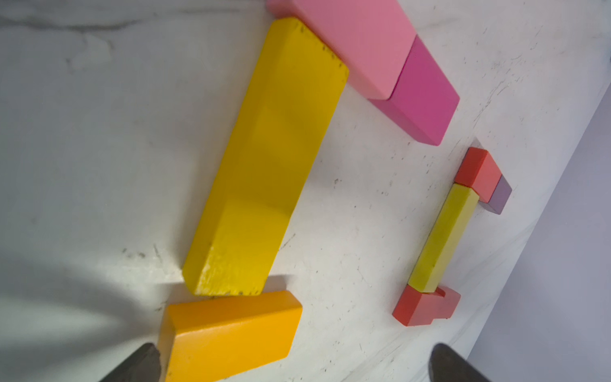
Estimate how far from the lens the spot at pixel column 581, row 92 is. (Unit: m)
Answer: 0.411 m
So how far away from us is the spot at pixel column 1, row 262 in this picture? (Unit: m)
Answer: 0.068 m
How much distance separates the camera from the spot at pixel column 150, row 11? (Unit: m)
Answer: 0.073 m
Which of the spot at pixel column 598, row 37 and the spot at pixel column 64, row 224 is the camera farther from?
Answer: the spot at pixel column 598, row 37
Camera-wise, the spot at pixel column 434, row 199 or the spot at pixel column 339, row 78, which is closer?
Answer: the spot at pixel column 339, row 78
